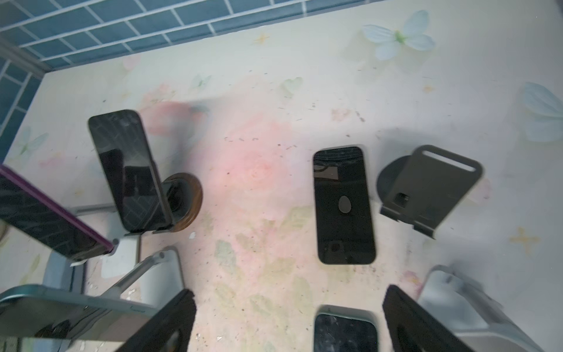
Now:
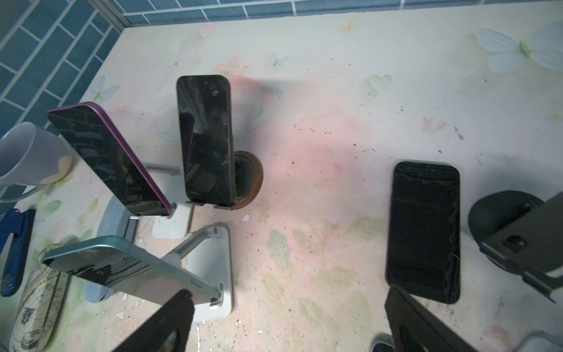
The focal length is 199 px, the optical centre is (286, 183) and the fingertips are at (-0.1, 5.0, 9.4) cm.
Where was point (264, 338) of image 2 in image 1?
[223, 343]
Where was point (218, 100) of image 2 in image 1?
[131, 132]
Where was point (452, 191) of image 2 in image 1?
[359, 167]
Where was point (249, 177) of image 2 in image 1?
[188, 196]
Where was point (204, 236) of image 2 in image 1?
[150, 263]
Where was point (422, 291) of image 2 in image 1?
[348, 259]
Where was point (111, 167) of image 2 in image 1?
[32, 220]
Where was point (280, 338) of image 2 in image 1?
[238, 338]
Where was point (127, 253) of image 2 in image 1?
[44, 298]
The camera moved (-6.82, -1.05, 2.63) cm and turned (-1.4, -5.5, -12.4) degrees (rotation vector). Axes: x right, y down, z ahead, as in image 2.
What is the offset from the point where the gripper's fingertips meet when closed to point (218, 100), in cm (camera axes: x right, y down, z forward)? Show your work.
In image 1: (131, 132)
Lens distortion: small
With the camera's turn undone = (131, 132) rotated by (1.4, 5.5, 12.4) degrees = (172, 102)
Shift in x = 172 - 218 = -46 px
Pixels from centre = 172 - 286 = -114 px
Depth = (focal length * move right - pixels from centre * move ahead) / shift = (199 * (-6.82) - (-114) * 2.63) / (-46) = (-1357.18 - (-299.82)) / (-46) = -1057.36 / (-46) = 23.0 cm
Right of the camera ~ -7.9 cm
Down from the camera ~ -9.1 cm
From the fingertips = (right, down, depth) - fingertips = (-7.9, -9.1, 23.0) - (-0.1, 5.0, 9.4) = (-7.8, -14.1, 13.6) cm
Between the fingers? no
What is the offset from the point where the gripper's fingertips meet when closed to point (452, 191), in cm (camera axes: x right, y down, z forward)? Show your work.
In image 1: (359, 167)
Lens distortion: small
With the camera's turn undone = (359, 167) rotated by (1.4, 5.5, 12.4) degrees = (384, 180)
Shift in x = 384 - 452 = -68 px
Pixels from centre = 384 - 286 = 98 px
Depth = (focal length * move right - pixels from centre * move ahead) / shift = (199 * (-6.82) - 98 * 2.63) / (-68) = (-1357.18 - 257.74) / (-68) = -1614.92 / (-68) = 23.7 cm
Right of the camera ~ 19.8 cm
Down from the camera ~ 0.7 cm
From the fingertips = (right, down, depth) - fingertips = (19.8, 0.7, 23.7) - (-0.1, 5.0, 9.4) = (19.9, -4.3, 14.3) cm
Between the fingers? no
